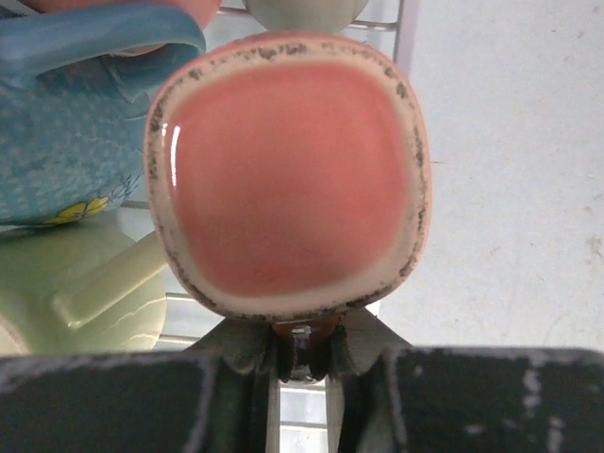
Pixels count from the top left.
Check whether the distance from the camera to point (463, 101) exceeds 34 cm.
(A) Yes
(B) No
(B) No
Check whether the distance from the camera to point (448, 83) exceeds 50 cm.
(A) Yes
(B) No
(B) No
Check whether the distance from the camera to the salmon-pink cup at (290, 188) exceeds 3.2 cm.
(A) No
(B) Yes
(B) Yes
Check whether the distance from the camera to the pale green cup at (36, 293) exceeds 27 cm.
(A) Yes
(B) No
(B) No
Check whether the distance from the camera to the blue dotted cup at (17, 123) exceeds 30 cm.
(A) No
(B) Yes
(A) No
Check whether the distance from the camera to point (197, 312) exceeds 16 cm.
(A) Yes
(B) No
(A) Yes
